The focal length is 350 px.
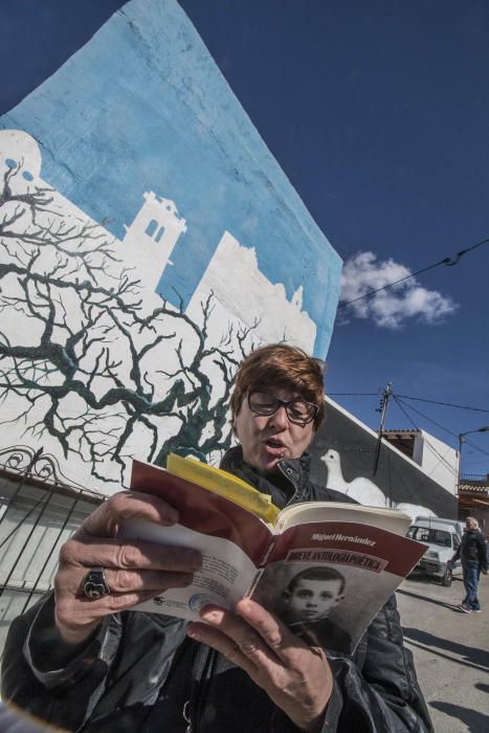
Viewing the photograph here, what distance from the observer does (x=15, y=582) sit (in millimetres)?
2883

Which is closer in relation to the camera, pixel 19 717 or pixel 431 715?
pixel 19 717

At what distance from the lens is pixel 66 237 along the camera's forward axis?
3537mm

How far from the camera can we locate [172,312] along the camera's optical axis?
4.41 m

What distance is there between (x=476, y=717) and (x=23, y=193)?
6003mm

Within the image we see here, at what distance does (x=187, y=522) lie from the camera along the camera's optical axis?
2.41ft

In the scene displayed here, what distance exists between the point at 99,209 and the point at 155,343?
5.20 ft

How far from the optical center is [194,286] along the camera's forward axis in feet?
15.4

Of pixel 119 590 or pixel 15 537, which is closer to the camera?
pixel 119 590

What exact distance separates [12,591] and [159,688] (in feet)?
8.88

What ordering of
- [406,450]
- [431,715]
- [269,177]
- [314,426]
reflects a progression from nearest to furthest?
[314,426]
[431,715]
[269,177]
[406,450]

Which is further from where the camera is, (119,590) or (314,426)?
(314,426)

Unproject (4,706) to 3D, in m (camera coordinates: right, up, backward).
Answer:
(-0.69, -0.98, -1.00)

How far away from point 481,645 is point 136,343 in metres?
6.07

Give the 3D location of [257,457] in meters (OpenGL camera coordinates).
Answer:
(0.06, -0.41, -1.56)

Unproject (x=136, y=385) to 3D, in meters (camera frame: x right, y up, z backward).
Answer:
(-1.23, -0.22, -3.94)

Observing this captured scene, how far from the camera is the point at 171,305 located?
4.41m

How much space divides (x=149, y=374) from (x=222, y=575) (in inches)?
138

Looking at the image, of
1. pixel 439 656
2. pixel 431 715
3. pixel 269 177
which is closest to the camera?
pixel 431 715

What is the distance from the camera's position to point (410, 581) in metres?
9.27

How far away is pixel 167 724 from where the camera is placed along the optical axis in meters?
0.91

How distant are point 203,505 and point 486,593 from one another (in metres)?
12.2

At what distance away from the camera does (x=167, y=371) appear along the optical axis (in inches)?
169
